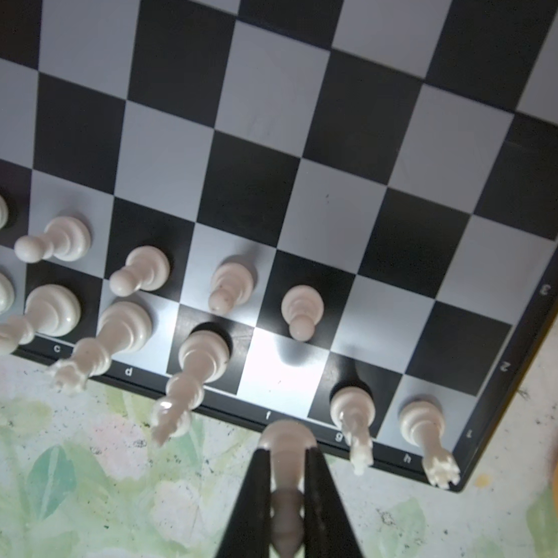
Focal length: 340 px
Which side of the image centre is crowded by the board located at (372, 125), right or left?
right

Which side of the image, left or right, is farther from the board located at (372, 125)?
left

